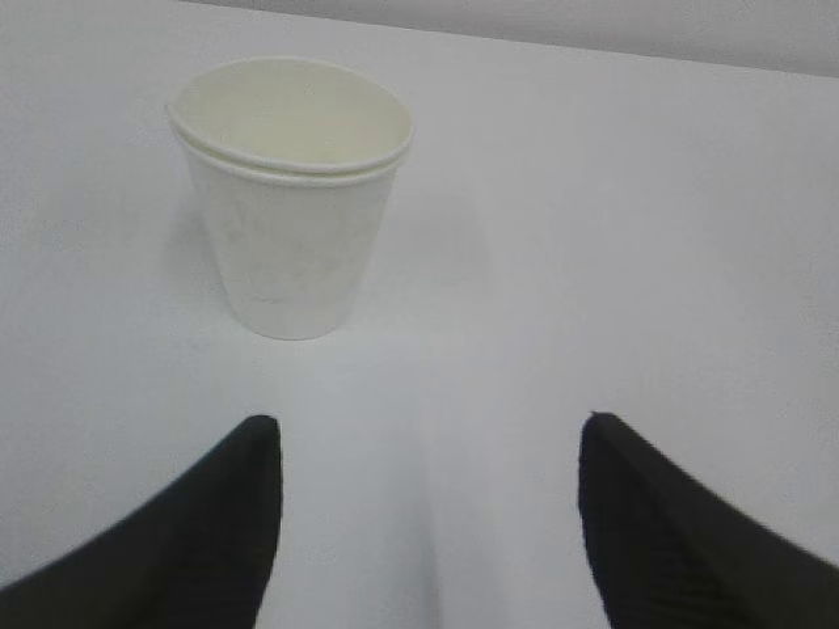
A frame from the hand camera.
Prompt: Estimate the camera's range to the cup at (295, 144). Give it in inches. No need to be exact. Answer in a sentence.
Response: The cup at (295, 144) has a depth from the camera of 10 in.

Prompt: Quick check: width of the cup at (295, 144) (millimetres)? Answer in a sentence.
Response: The real width of the cup at (295, 144) is roughly 71 mm.

